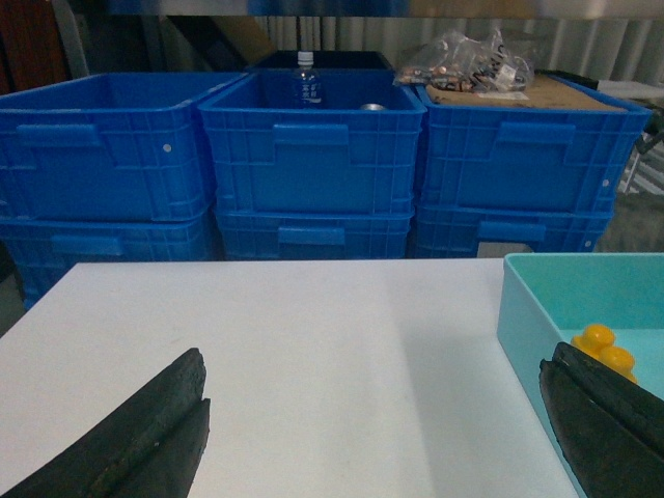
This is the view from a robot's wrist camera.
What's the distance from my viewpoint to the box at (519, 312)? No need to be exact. 410 millimetres
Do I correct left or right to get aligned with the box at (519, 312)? Right
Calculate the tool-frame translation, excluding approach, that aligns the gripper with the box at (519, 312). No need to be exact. 166 millimetres to the right, 183 millimetres down
